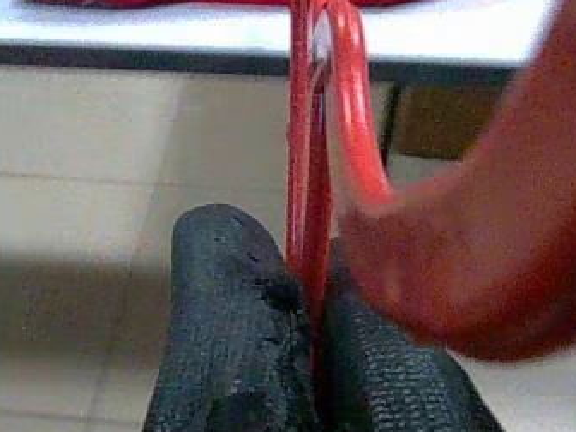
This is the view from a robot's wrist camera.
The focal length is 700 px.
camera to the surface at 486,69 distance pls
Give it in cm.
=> Approximately 34.3 cm
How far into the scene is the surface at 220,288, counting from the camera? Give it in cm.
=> Approximately 7.2 cm
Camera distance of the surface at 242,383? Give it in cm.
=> Approximately 6.1 cm
